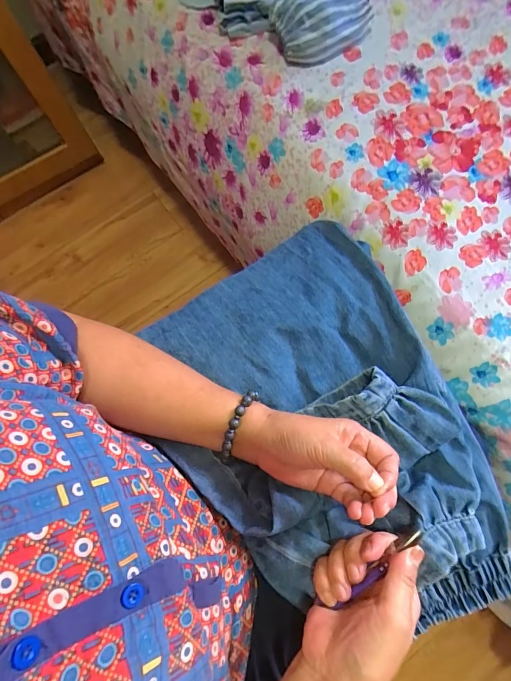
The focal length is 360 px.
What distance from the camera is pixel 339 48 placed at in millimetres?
497

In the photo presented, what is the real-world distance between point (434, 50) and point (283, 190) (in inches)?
10.25

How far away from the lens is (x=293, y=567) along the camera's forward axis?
0.303 m

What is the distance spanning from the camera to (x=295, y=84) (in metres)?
0.502

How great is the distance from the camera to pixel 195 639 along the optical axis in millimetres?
211

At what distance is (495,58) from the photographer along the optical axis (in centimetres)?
47.6

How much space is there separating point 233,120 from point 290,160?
12.3 cm

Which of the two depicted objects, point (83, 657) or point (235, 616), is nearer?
point (83, 657)

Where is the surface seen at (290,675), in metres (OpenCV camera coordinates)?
(0.027, 0.252, 0.241)

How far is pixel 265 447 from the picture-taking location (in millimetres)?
301

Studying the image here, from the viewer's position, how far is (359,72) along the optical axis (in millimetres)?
494

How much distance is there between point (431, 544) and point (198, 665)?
0.192m

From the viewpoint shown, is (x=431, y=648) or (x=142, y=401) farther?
(x=431, y=648)

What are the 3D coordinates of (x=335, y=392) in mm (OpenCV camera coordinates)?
(85, 57, 361)

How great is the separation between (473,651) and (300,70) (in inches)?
43.36

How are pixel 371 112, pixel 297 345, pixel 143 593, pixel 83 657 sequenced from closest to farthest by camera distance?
pixel 83 657
pixel 143 593
pixel 297 345
pixel 371 112

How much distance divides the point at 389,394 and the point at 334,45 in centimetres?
46.0

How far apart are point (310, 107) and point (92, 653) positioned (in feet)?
1.940

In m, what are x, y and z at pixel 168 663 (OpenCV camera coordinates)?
(-0.050, 0.188, 0.191)

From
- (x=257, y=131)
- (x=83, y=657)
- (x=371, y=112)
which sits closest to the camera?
(x=83, y=657)

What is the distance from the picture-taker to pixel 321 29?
0.470m

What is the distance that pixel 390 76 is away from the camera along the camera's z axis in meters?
0.491

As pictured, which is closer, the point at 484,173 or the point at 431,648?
the point at 484,173
